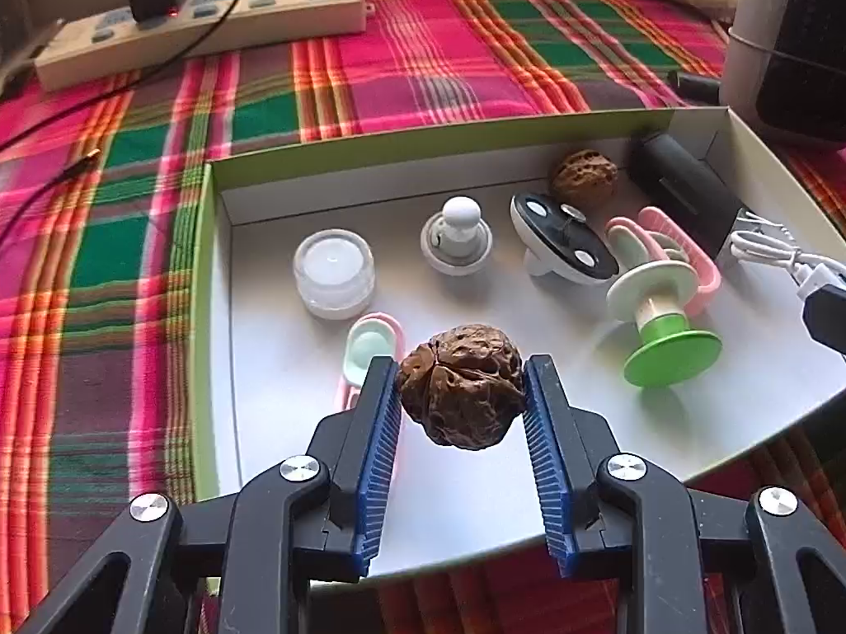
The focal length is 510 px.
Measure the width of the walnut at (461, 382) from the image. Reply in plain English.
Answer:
About 2.6cm, judging by the image.
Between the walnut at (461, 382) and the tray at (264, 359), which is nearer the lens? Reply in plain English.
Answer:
That would be the walnut.
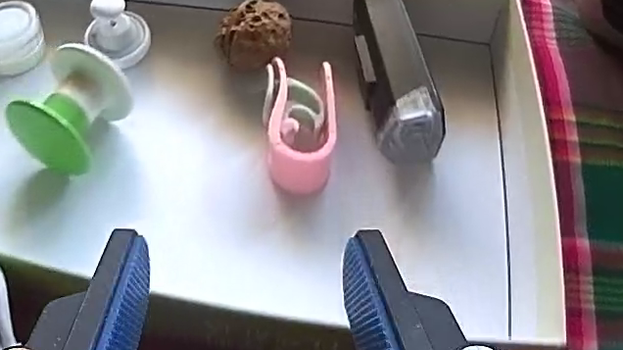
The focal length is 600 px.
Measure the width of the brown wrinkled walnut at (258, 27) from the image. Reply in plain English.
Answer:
About 2.9cm, judging by the image.
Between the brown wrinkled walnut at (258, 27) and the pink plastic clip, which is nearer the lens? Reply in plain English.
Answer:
That would be the pink plastic clip.
